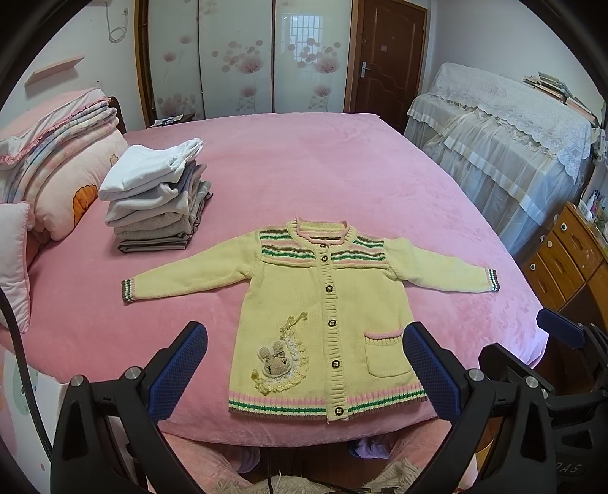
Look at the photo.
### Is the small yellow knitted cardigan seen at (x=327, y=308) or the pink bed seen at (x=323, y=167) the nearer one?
small yellow knitted cardigan

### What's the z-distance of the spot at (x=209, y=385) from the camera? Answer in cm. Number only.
30.8

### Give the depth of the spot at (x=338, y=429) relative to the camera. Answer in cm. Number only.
29.5

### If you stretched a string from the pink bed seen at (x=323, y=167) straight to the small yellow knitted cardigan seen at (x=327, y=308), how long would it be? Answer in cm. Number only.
56.3

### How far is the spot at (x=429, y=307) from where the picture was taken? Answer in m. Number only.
0.412

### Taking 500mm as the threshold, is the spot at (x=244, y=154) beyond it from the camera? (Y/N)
Y

